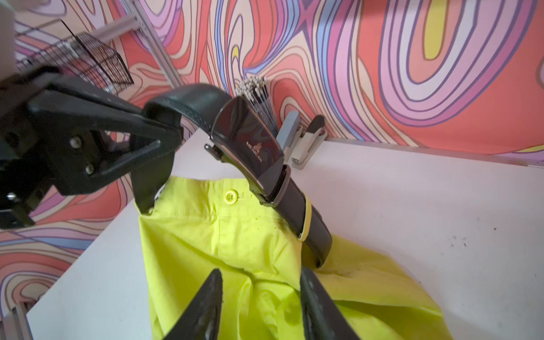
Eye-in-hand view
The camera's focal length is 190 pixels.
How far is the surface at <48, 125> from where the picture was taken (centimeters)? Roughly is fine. The camera is 11 centimeters from the surface at <48, 125>.
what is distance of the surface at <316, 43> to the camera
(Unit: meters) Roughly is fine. Depth: 0.44 meters.
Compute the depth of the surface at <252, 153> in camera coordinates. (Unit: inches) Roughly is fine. Approximately 6 inches.
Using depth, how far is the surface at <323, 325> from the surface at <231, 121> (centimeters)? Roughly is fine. Looks like 11 centimeters.
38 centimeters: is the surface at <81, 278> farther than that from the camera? yes
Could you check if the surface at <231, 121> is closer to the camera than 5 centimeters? no
